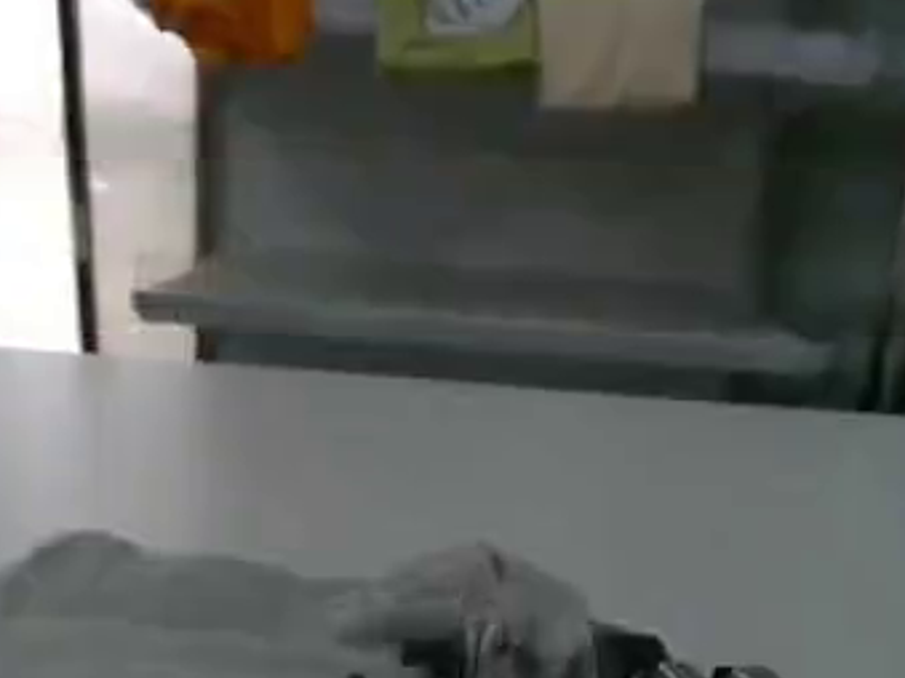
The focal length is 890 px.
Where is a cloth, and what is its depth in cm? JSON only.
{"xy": [618, 12], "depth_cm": 102.3}
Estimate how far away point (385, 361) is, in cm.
146.6
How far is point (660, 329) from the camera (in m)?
1.168
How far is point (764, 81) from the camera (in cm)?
108.1
